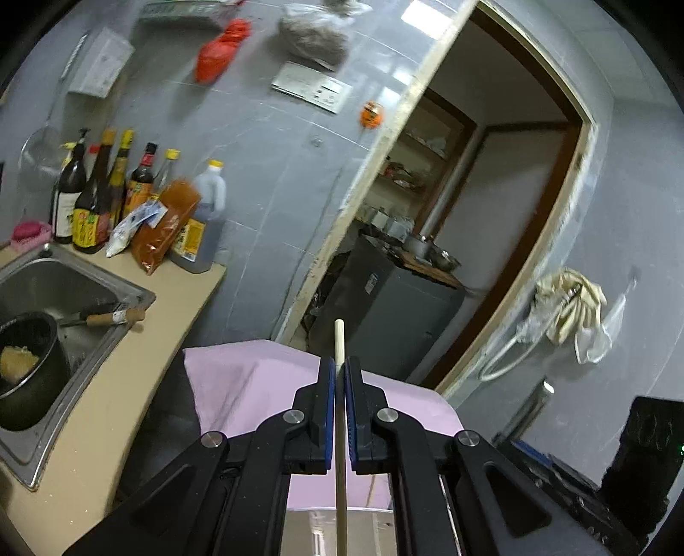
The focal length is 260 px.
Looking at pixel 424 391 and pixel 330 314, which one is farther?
pixel 330 314

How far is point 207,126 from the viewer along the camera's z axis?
0.475m

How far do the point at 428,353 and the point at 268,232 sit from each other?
1.151m

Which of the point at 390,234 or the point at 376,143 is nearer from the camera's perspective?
the point at 376,143

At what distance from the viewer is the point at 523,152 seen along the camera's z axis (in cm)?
108.9

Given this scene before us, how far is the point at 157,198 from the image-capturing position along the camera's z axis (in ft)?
1.538

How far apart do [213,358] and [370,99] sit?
25.65 inches

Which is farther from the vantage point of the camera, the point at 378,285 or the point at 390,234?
the point at 390,234

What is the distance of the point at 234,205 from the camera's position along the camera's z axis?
579 millimetres

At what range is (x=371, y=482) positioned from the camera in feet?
1.032

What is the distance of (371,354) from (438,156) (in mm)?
1581

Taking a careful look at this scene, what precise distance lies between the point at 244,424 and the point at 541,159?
1.658 metres

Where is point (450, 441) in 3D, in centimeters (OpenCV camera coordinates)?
(3.6, 4.6, 7.1)

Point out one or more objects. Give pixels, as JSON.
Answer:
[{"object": "steel sink", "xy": [51, 282]}, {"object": "single wooden chopstick", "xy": [339, 342]}]

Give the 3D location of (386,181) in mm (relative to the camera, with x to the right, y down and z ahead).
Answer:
(374, -906, 1871)

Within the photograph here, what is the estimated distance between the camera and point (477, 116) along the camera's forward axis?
149.9cm

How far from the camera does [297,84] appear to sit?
0.452 meters

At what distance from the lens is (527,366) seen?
79.3 centimetres
